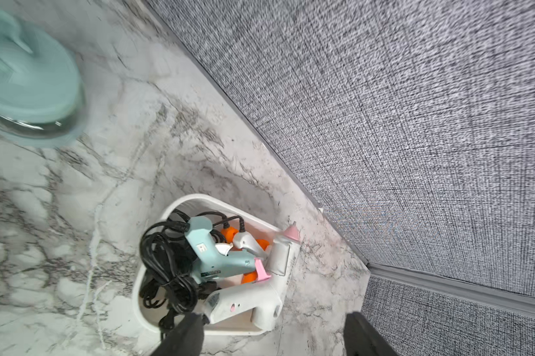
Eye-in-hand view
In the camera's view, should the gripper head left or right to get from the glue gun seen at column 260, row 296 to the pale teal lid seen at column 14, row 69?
Left
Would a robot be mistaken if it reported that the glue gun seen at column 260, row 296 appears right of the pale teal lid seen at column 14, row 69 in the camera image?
No
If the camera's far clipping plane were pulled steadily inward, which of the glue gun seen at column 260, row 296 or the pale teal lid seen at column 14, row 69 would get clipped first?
The glue gun
